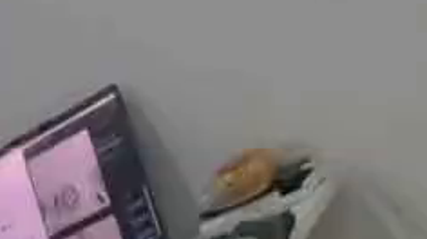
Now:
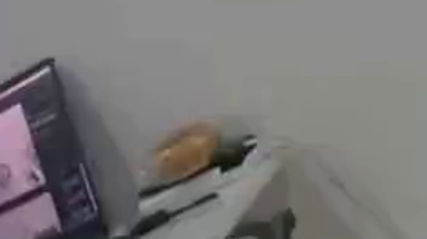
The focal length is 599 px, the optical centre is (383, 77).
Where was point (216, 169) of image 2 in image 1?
[274, 193]
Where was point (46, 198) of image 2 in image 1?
[111, 220]
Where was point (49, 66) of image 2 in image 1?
[114, 92]
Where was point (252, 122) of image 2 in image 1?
[312, 147]
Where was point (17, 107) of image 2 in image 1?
[84, 132]
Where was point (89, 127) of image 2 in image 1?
[152, 151]
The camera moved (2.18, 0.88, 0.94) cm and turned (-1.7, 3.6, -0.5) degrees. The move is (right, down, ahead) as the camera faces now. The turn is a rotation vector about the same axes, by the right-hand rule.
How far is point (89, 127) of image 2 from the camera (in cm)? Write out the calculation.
In image 1: (152, 151)
Lens distortion: small
Corrected for the turn = (152, 151) rotated by (1.7, -3.6, 0.5) degrees = (108, 133)
Parallax in x = 108 - 89 = 19 px
Pixels from centre = 108 - 383 = -275 px
Depth = (focal length · move right - pixels from centre · move ahead) / parallax = (599 · 2.18 - (-275) · 0.94) / 19 = (1305.82 - (-258.5)) / 19 = 1564.32 / 19 = 82.3 cm
